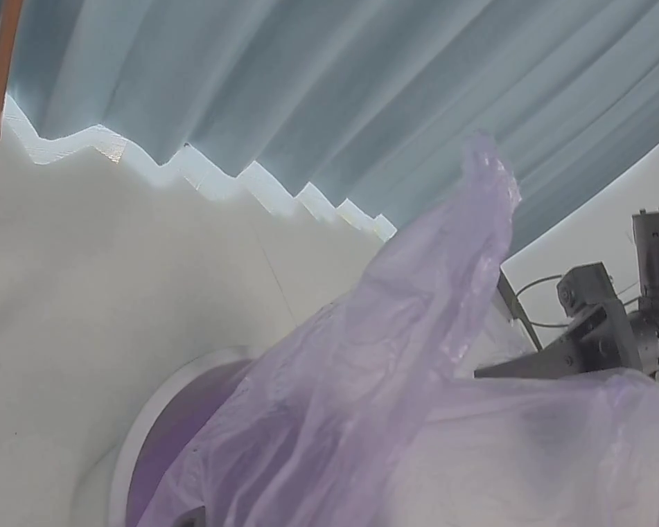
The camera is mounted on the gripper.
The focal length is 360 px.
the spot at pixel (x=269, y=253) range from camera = 30.2 in.
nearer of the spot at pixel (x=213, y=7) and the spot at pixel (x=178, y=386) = The spot at pixel (x=178, y=386).
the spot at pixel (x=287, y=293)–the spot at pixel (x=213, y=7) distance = 20.6 in.
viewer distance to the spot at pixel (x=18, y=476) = 8.6 in.
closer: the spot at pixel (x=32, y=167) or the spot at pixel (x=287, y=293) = The spot at pixel (x=32, y=167).
